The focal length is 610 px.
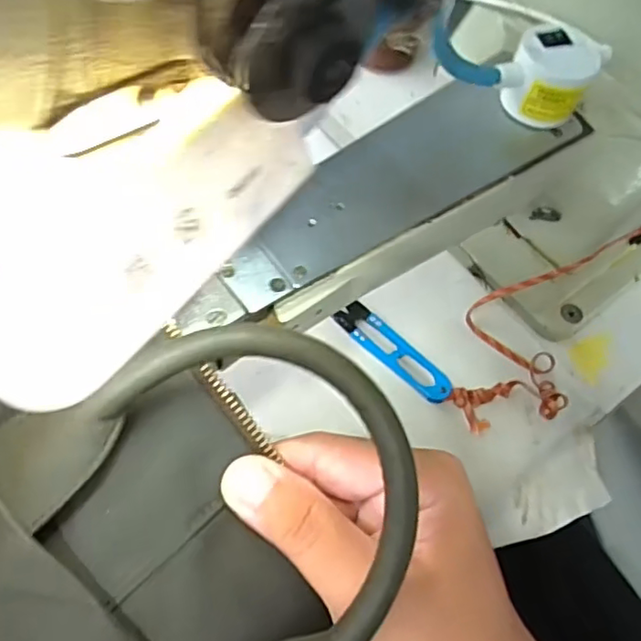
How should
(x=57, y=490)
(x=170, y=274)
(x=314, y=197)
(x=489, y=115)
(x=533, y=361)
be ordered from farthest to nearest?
(x=533, y=361) > (x=489, y=115) > (x=314, y=197) > (x=57, y=490) > (x=170, y=274)

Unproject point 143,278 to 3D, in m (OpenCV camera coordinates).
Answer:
(-0.031, -0.008, 0.108)

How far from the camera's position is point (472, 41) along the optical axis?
1.147 feet

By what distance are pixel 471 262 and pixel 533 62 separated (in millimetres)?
177

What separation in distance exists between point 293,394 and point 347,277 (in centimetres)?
12.5

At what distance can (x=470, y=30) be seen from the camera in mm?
349

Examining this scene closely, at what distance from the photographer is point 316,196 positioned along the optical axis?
26.3 cm

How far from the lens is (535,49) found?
272 millimetres

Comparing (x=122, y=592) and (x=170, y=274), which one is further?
(x=122, y=592)

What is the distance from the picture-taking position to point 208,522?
0.209 meters

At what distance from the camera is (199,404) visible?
0.718 feet

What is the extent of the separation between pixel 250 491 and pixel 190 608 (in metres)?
0.043

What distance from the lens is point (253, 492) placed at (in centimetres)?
20.6

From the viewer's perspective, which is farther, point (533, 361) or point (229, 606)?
point (533, 361)

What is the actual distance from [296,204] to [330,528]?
134mm

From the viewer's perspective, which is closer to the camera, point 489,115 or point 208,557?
point 208,557

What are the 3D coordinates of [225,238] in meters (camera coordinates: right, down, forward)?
(-0.019, -0.016, 0.122)

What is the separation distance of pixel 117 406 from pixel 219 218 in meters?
0.089

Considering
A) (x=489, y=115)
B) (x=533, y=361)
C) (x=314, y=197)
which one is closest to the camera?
(x=314, y=197)

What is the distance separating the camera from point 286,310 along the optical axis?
248 mm

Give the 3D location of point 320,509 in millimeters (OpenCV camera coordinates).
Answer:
(0, 62, 201)

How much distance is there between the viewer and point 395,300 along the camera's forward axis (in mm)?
425

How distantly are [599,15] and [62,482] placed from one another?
31.4 cm
